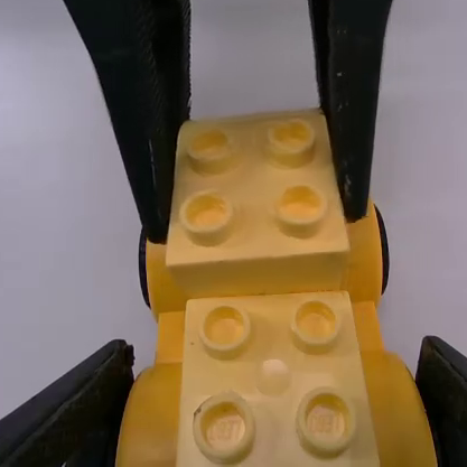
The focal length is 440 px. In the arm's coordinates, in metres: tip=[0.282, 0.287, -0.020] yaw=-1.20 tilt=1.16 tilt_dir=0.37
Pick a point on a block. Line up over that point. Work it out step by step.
Block: at (273, 389)
Where the gripper would land: (276, 364)
Gap right in the image ≈ -0.001 m
Gap up in the image ≈ -0.011 m
Image right, in the arm's axes = (cos(yaw), sin(yaw)) = (cos(-1.20), sin(-1.20)) = (0.362, -0.932)
Image up, in the arm's axes = (-sin(yaw), cos(yaw)) = (0.932, 0.362)
Move = gap right × image right + gap up × image up = -0.001 × (0.362, -0.932) + (-0.011) × (0.932, 0.362) = (-0.011, -0.003) m
Goal = tip + move = (0.282, 0.287) + (-0.011, -0.003) = (0.271, 0.284) m
Length of the move = √((-0.011)² + (-0.003)²) = 0.011 m
Already lined up (within 0.02 m)? 0.011 < 0.02, so yes
